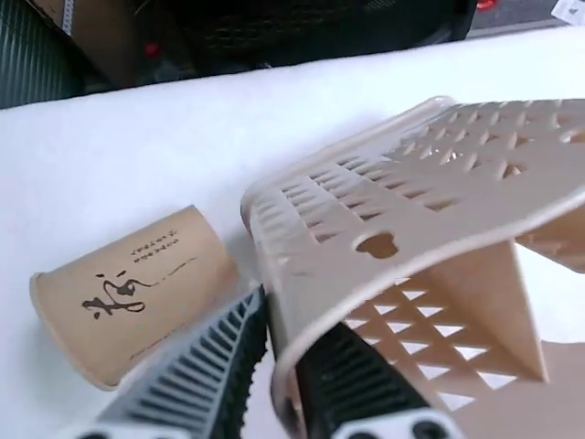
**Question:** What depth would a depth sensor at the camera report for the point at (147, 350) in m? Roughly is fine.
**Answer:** 0.19

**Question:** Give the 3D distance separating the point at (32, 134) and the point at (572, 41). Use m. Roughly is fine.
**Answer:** 0.39

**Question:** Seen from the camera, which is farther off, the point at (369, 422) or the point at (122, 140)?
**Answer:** point at (122, 140)

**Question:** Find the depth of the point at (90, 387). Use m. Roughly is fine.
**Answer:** 0.25

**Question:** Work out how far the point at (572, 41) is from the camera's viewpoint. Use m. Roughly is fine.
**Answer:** 0.29

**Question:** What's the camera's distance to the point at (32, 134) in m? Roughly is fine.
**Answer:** 0.30

